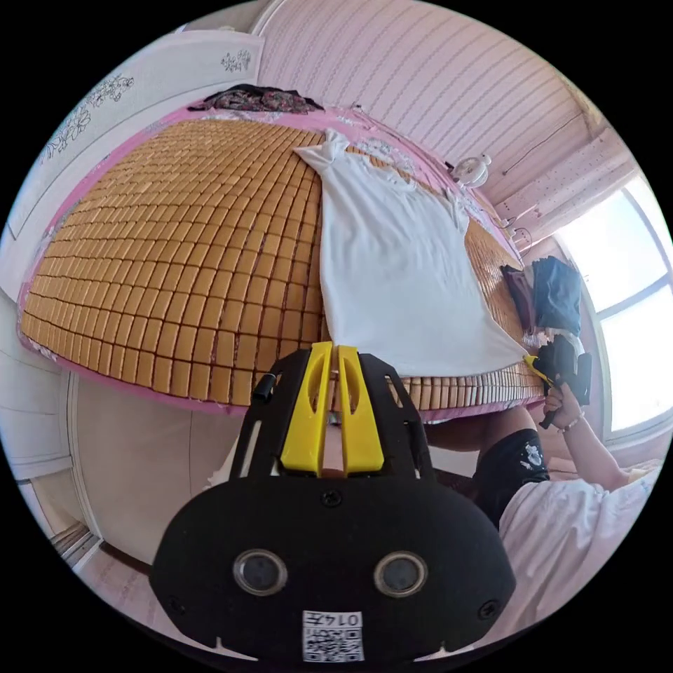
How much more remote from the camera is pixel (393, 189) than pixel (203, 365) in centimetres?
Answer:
24.5 cm.
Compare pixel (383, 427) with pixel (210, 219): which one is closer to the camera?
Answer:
It looks like pixel (383, 427) is nearer.
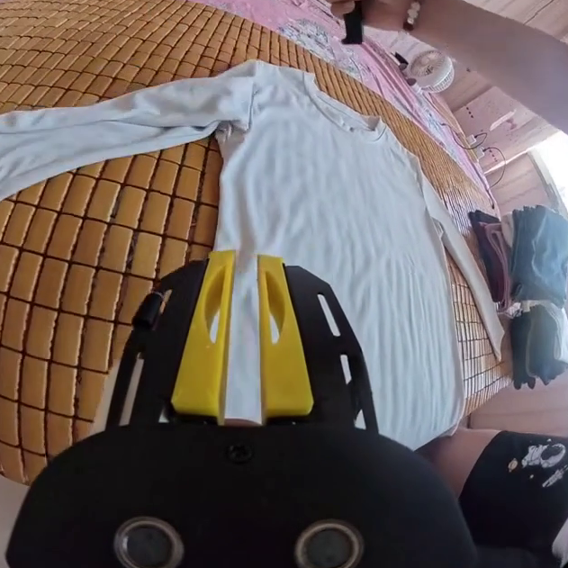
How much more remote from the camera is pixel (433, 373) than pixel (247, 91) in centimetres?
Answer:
9.2 cm.
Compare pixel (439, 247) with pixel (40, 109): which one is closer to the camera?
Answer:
It looks like pixel (40, 109) is nearer.
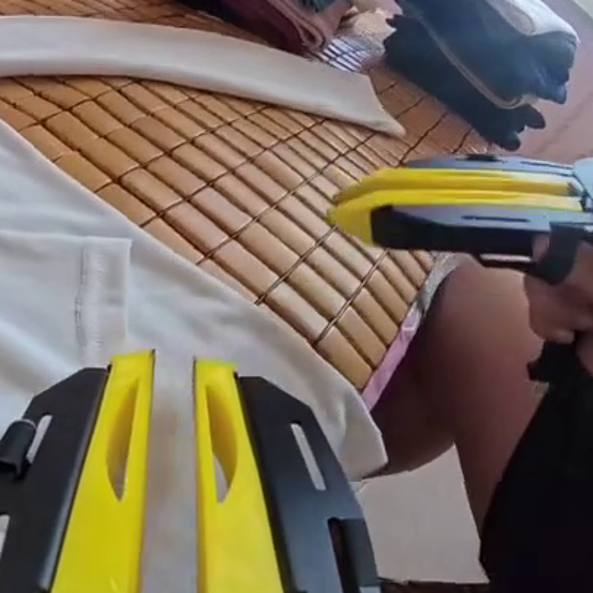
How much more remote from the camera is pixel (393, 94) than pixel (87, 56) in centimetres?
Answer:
24.0 cm.
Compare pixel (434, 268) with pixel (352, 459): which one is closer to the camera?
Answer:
It looks like pixel (352, 459) is nearer.
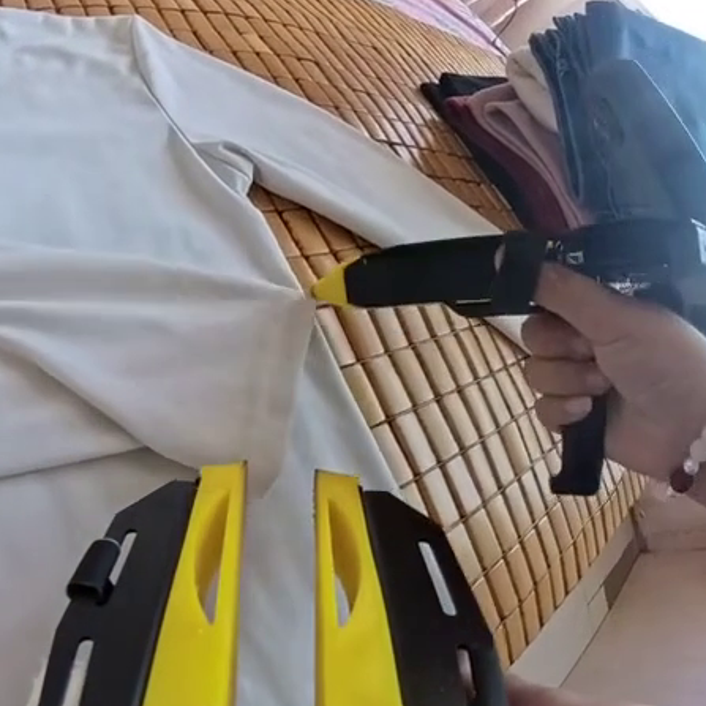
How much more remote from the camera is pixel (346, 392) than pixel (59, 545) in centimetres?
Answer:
10.6 cm.
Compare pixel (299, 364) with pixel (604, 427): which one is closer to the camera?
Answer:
It looks like pixel (604, 427) is nearer.
